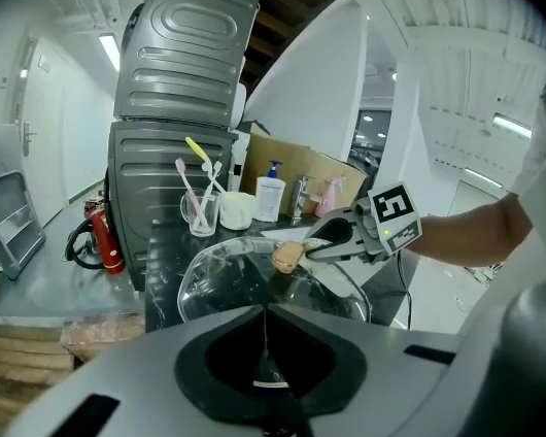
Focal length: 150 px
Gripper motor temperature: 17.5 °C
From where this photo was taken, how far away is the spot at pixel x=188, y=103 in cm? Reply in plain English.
About 48.4 centimetres.

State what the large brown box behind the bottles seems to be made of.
It seems to be made of cardboard.

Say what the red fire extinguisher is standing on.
The red fire extinguisher is standing on the floor.

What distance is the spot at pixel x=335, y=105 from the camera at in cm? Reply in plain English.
107.8 centimetres, roughly.

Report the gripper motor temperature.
17.5 °C

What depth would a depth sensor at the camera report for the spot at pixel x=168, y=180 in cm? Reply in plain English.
55.9 centimetres from the camera.

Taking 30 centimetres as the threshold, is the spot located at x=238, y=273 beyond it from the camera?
No

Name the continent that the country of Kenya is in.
Africa

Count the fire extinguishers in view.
One

